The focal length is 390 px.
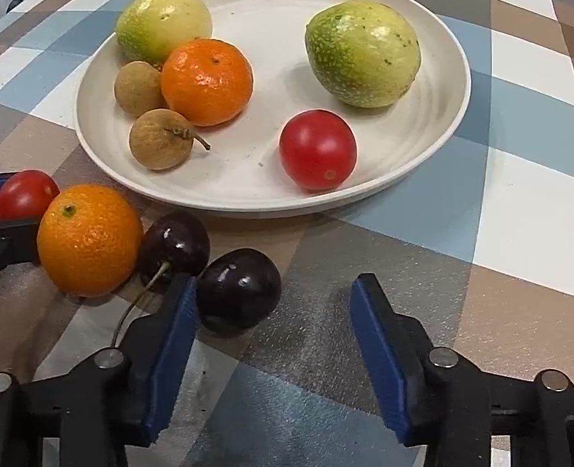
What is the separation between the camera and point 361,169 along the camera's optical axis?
0.583ft

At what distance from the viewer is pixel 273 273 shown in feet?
0.444

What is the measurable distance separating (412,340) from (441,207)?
0.099m

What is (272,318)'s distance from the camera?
0.149m

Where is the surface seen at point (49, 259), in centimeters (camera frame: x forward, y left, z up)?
(13.1, 9.1, -1.2)

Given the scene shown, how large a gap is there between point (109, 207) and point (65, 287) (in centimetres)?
3.8

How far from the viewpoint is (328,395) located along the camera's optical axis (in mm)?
133

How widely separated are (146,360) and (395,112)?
0.574 feet

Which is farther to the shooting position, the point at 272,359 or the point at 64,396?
the point at 272,359

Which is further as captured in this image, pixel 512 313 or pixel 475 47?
pixel 475 47

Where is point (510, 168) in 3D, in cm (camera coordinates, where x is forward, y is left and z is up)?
(17.9, -11.8, 3.1)

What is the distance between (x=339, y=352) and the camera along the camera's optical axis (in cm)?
14.1

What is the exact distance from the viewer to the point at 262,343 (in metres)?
0.144

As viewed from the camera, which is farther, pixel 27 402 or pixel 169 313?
pixel 169 313

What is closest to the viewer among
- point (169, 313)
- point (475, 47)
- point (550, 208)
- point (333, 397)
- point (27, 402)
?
point (27, 402)

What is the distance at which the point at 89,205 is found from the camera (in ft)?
0.448

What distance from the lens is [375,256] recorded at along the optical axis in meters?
0.160

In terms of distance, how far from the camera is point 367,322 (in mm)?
103

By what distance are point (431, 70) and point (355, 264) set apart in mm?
130

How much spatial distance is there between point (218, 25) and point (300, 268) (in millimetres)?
196

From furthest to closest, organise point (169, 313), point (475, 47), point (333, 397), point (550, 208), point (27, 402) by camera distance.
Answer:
point (475, 47) → point (550, 208) → point (333, 397) → point (169, 313) → point (27, 402)

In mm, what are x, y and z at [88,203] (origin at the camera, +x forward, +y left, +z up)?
(137, 77, 10)

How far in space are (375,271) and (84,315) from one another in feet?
0.413
